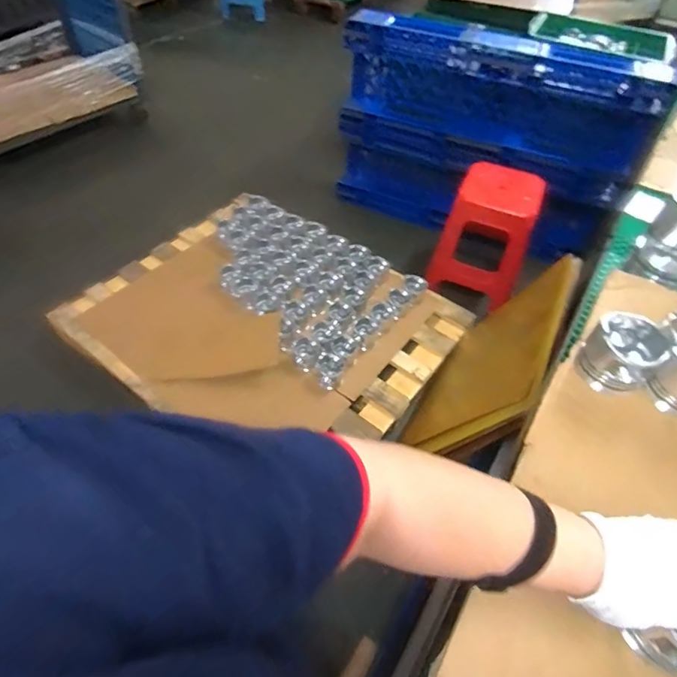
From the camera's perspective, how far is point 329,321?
177.7 cm

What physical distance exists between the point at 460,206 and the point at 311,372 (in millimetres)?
914

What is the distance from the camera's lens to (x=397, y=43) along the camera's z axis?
2050mm

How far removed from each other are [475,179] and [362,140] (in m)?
0.893

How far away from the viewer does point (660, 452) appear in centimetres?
63.3

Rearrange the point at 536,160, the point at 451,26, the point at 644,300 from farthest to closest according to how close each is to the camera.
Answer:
the point at 536,160 > the point at 451,26 > the point at 644,300

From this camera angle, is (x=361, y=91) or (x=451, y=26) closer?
(x=451, y=26)

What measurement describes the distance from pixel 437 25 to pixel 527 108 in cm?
55.3

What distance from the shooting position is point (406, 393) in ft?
5.431

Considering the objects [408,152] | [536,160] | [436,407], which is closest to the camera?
[436,407]

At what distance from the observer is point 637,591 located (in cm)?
38.1

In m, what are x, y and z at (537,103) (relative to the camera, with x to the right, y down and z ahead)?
(0.911, -1.077, 2.110)

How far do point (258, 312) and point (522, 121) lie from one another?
1.548m

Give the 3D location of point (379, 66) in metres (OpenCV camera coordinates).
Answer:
(0.190, -1.283, 2.169)

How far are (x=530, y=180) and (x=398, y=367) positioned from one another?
2.995ft

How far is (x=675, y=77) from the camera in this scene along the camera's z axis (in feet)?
5.770

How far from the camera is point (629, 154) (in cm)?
202.8

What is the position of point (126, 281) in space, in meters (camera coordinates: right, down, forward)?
(-0.920, -0.247, 1.993)

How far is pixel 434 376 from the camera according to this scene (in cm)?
178.5

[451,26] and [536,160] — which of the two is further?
[536,160]

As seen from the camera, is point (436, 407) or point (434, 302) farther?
point (434, 302)

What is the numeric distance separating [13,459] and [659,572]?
474mm

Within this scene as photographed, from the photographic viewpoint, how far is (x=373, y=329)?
1793mm
